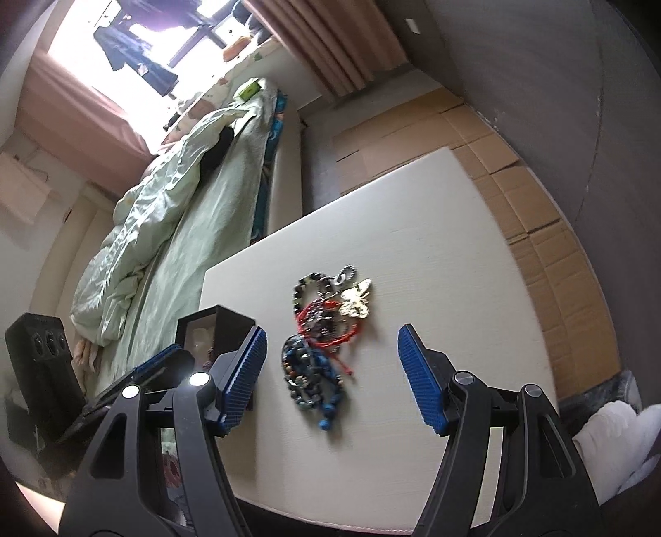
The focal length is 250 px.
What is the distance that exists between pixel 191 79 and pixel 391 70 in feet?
6.37

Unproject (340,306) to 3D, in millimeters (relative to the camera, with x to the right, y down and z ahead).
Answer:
(9, 40, 242)

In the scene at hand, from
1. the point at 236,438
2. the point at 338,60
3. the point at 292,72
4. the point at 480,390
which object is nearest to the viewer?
the point at 480,390

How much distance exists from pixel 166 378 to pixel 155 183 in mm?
1304

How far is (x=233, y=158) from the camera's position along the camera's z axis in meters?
0.70

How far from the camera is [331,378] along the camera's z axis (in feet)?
0.68

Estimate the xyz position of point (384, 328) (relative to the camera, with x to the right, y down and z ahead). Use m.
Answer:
(0.047, 0.055, 0.211)

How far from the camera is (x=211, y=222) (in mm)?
544

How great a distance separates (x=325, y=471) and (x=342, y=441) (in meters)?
0.04

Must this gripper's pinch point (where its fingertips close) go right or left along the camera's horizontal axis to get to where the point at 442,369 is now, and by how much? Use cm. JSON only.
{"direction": "right", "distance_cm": 4.0}

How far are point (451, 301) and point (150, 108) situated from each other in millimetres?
2831

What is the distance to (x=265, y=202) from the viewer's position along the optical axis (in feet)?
2.47

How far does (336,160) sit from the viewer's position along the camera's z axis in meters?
1.15

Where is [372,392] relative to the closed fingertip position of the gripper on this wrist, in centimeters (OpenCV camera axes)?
(3.3, 7.0, 6.2)

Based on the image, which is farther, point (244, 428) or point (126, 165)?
point (126, 165)

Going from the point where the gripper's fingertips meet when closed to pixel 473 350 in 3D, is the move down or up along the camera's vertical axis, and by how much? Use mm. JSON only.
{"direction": "down", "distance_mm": 27}

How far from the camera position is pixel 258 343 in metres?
0.10

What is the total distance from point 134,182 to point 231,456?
231.6 centimetres

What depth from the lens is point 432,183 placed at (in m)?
0.24

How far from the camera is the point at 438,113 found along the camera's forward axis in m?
0.92

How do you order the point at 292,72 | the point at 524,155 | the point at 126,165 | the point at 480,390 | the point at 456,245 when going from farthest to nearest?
the point at 126,165 → the point at 292,72 → the point at 524,155 → the point at 456,245 → the point at 480,390

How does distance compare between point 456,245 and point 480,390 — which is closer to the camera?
point 480,390

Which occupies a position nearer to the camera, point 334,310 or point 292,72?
point 334,310

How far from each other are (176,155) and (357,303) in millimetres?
1298

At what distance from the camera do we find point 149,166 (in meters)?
1.41

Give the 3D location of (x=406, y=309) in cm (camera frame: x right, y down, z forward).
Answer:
(6.4, 3.8, 20.7)

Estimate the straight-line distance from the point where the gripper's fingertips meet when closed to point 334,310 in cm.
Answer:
11.6
